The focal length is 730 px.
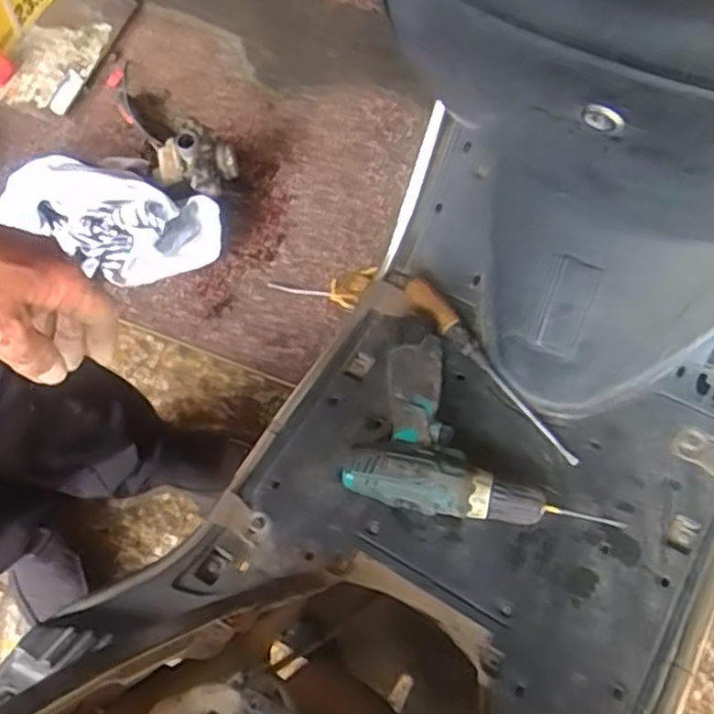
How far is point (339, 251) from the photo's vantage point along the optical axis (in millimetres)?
1091

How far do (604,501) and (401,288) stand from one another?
0.308m

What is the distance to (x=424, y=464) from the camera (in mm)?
689

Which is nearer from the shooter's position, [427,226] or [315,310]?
[427,226]

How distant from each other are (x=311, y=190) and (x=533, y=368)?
528 mm

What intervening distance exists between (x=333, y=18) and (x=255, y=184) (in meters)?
0.316

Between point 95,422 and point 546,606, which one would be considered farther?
point 95,422

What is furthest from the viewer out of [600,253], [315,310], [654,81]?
[315,310]

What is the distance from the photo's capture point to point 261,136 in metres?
1.139

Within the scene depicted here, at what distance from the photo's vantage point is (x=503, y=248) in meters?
0.668

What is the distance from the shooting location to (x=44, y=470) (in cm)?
76.9

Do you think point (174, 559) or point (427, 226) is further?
point (427, 226)

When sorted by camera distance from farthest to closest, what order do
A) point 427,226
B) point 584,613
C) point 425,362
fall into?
point 427,226
point 425,362
point 584,613

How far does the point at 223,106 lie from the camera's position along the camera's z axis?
45.12 inches

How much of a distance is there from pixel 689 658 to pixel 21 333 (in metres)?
0.617

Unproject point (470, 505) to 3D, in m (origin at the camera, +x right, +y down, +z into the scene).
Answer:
(0.104, 0.136, 0.677)

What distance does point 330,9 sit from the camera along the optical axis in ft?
3.937

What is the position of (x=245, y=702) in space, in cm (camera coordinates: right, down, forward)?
(-8.0, 24.8, 52.6)

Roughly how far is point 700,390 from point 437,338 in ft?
0.876

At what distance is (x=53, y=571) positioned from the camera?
0.881 metres

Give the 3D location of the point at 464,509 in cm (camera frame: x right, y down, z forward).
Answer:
(10.0, 14.2, 68.8)

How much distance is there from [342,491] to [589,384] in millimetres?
265

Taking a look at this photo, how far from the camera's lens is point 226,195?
3.477ft
